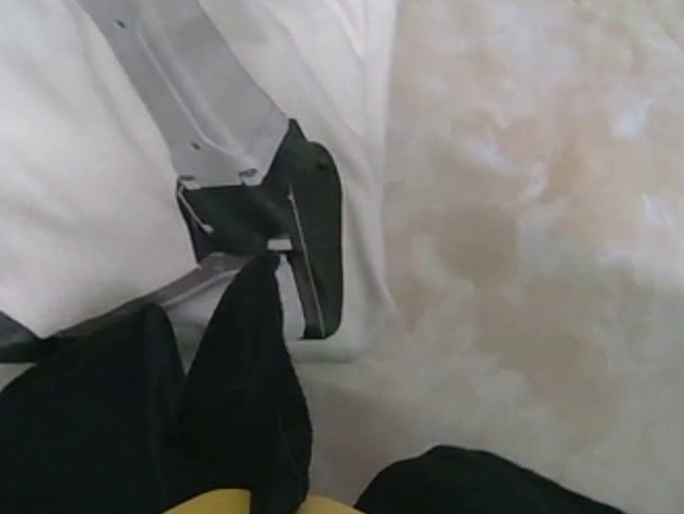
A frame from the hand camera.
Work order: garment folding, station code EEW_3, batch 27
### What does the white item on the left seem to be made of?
It seems to be made of soft woven or knitted fabric.

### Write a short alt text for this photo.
Black gripper fingers reach over white fabric with a grey and dark green design, lying on a mottled beige surface.

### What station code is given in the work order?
The station code is EEW_3.

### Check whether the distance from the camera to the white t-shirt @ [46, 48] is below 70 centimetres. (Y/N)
Y.

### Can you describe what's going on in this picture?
A close view from above shows pale fabric with a grey and dark green design, spread on a beige, marble-patterned surface. Dark pointed shapes, probably the gripper's fingers, come in from the bottom, with a bit of yellow at the edge.

